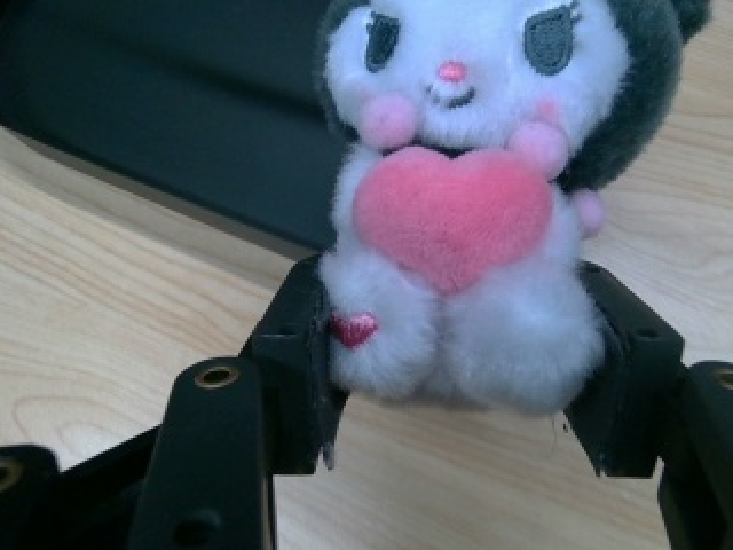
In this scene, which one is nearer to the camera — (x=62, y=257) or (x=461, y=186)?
(x=461, y=186)

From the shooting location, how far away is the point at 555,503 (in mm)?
163

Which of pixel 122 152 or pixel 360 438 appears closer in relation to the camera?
pixel 360 438

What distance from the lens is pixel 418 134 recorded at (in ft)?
0.260

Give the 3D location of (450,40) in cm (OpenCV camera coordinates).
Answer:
(1.3, -3.6, 7.6)

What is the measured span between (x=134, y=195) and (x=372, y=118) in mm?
174

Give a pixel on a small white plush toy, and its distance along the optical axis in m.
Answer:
[456, 218], 0.071 m

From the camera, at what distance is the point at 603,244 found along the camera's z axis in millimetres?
188

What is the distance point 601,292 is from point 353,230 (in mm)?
44

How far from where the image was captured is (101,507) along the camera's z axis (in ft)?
0.212

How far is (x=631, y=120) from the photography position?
75mm

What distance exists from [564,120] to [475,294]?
3.0cm

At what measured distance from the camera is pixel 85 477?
64 millimetres

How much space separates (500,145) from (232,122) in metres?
0.175

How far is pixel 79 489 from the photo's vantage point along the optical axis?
0.064 meters

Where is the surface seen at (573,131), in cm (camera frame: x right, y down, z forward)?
(3.2, -2.2, 7.4)

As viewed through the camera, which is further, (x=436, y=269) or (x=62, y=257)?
(x=62, y=257)

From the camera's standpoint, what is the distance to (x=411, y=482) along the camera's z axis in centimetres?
17.1
